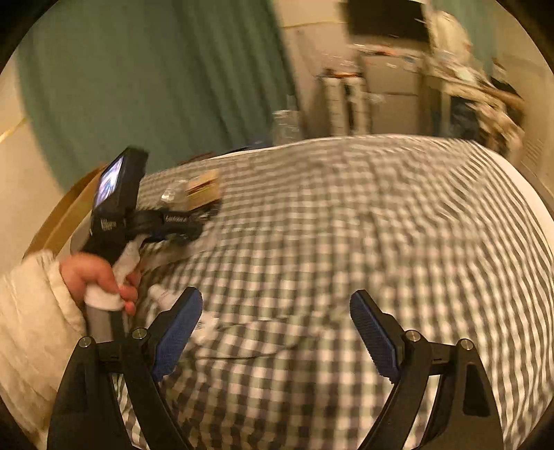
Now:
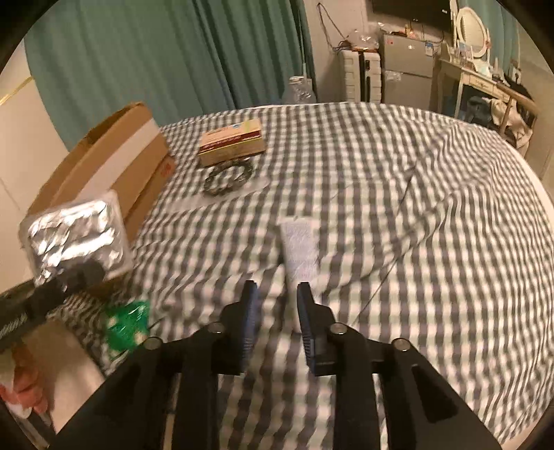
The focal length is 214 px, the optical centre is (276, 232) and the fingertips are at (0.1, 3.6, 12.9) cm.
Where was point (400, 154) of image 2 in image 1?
[356, 195]
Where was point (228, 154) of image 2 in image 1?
[186, 209]
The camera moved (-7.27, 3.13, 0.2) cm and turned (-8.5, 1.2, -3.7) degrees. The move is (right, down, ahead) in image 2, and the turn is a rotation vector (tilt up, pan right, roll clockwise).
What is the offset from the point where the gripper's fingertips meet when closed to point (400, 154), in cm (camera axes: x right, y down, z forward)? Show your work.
Same point in image 1: (356, 195)
Lens distortion: too large to triangulate
Depth ≈ 24.9 cm
Right of the camera ≈ 17.4 cm
Down from the camera ≈ -11.0 cm
From the fingertips = (right, down, depth) - fingertips = (17.4, -11.0, 24.9) - (0.1, 3.6, 12.9) = (17.3, -14.6, 12.0) cm
Is that point where the fingertips would close? no
